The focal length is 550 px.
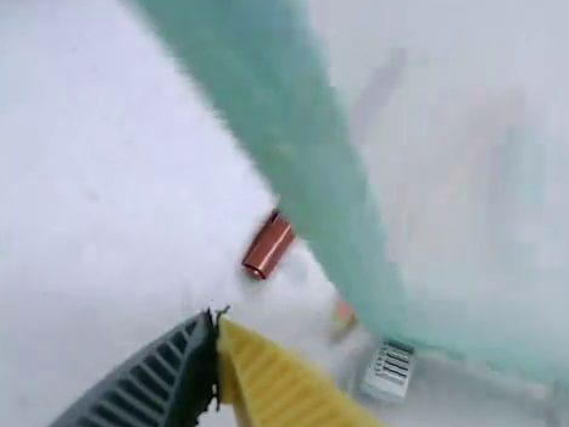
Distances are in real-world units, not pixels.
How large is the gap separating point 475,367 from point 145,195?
0.524ft

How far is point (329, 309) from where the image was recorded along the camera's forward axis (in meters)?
0.223

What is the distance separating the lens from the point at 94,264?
0.790 feet

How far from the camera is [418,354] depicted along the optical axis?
0.211 m

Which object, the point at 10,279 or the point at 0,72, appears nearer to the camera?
the point at 10,279

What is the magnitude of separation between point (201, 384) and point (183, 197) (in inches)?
5.93

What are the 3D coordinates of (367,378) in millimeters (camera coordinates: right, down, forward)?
(29, 58, 194)

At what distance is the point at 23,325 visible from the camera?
0.228 meters

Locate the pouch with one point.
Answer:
(277, 133)

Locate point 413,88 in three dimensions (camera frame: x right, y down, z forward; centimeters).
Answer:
(6.3, -6.1, 27.8)

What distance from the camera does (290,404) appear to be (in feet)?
0.330

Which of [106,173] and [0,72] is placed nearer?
[106,173]

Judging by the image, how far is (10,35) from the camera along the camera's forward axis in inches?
12.56

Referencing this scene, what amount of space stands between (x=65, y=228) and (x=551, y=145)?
0.735 feet

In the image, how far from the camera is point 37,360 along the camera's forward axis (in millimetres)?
220

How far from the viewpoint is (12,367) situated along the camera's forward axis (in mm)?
219

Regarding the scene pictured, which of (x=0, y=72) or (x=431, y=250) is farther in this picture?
(x=0, y=72)

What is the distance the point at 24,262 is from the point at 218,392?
16.0 centimetres
